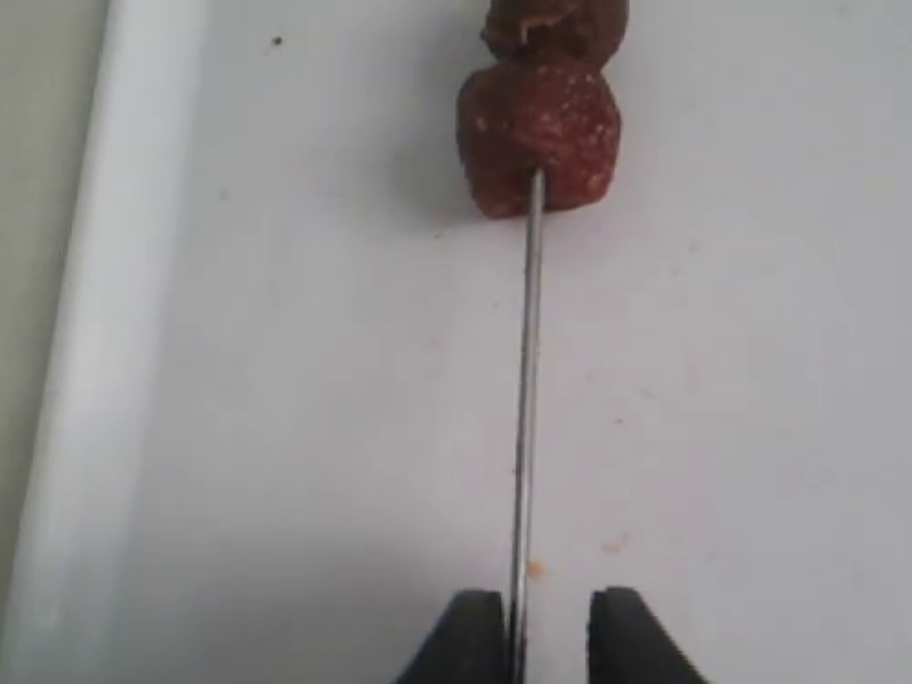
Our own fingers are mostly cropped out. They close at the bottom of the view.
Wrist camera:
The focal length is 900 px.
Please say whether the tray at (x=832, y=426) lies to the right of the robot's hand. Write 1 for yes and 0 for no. 1
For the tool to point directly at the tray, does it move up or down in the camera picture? Move the hand up.
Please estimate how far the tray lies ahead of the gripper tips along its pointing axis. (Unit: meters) 0.027 m in the pointing direction.
